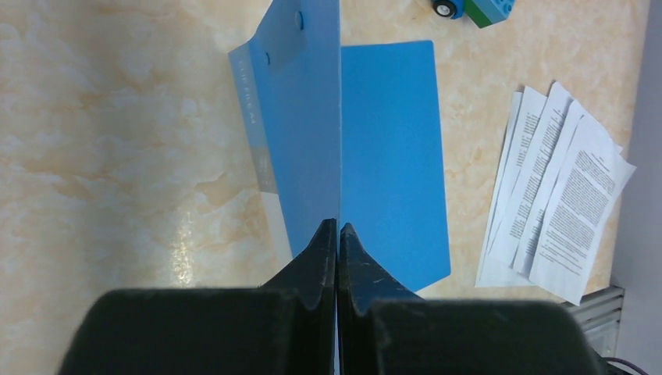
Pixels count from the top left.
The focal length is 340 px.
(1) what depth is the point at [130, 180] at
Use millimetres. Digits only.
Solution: 287
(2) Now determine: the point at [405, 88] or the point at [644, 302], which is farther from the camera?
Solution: point at [644, 302]
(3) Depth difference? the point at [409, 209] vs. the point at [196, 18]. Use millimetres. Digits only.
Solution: 134
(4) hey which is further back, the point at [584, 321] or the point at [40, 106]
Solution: point at [584, 321]
